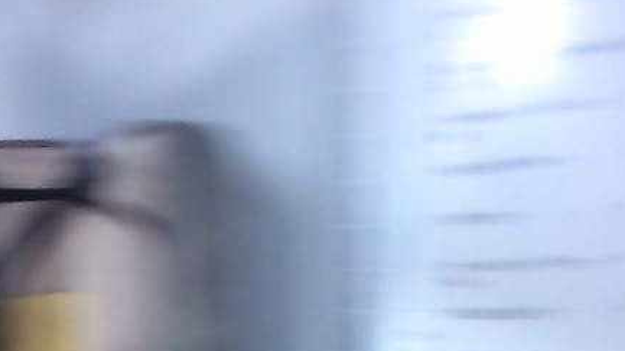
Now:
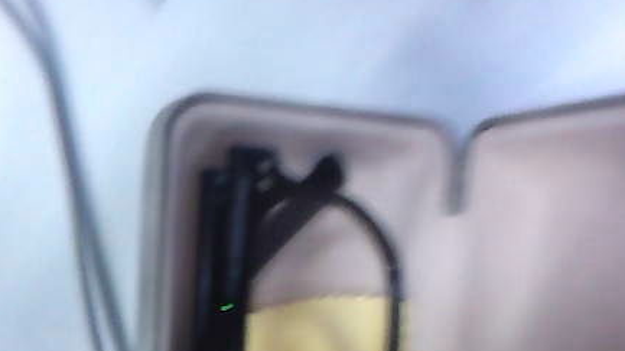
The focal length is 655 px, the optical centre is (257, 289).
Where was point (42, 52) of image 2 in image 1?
out of view
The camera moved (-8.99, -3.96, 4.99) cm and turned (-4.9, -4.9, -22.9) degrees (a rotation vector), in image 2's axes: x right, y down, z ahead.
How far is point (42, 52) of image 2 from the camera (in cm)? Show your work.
Same point in image 1: out of view, so can't triangulate
Depth by eye ≈ 19.8 cm
